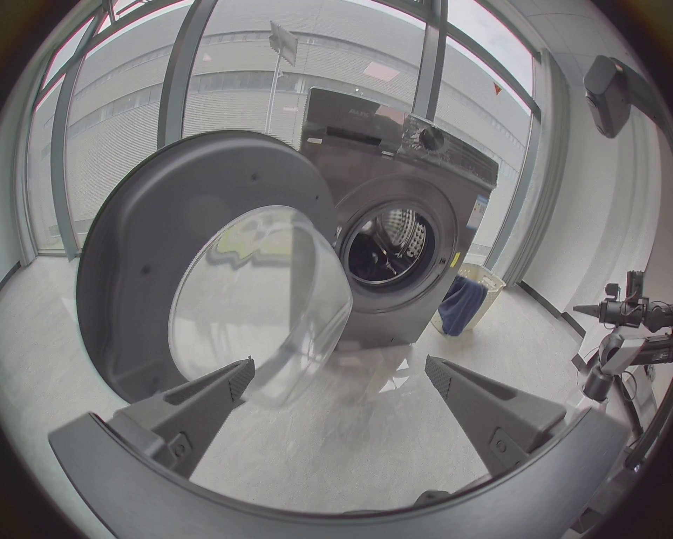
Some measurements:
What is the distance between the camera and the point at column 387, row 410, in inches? approximately 21.1 in
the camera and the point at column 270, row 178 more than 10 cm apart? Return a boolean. true
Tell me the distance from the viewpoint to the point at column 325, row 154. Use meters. approximately 0.347 m
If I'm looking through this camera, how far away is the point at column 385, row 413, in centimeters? approximately 52.5 cm
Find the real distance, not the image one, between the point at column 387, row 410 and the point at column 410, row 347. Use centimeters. approximately 34.4 cm
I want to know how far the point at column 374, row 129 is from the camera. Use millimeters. approximately 322 mm
